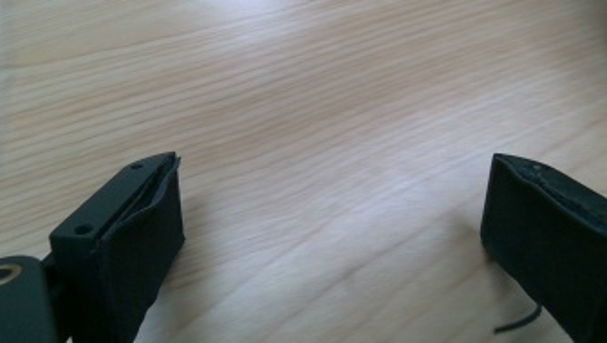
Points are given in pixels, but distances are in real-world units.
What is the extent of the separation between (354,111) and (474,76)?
42 mm

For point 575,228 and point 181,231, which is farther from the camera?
point 181,231

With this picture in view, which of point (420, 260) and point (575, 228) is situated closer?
point (575, 228)

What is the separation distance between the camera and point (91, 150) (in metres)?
0.117

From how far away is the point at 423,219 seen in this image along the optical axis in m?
0.107

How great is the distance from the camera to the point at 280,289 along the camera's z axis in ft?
0.327

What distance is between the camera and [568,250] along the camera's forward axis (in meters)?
0.069

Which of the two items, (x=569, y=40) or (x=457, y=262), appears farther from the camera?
(x=569, y=40)

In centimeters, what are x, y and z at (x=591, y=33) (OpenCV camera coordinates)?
(10.1, -4.9, 13.6)

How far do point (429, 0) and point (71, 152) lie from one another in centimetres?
13.4

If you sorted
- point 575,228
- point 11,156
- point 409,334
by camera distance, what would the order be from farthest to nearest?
1. point 11,156
2. point 409,334
3. point 575,228

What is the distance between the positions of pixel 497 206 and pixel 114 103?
4.50 inches

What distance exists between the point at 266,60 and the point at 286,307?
8.0 cm

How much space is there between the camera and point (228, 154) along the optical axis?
116 mm

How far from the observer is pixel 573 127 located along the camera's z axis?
0.392 ft

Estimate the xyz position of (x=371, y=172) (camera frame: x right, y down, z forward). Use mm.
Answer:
(19, 0, 113)

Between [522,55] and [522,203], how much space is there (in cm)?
7.7

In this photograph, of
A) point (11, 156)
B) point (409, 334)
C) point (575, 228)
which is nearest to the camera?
point (575, 228)

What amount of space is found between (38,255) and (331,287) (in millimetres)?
77

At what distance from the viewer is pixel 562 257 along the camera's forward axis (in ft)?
0.230

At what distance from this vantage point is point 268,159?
115 millimetres

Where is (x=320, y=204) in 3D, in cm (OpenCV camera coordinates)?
(0.5, 0.9, 10.9)

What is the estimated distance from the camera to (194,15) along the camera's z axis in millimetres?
142
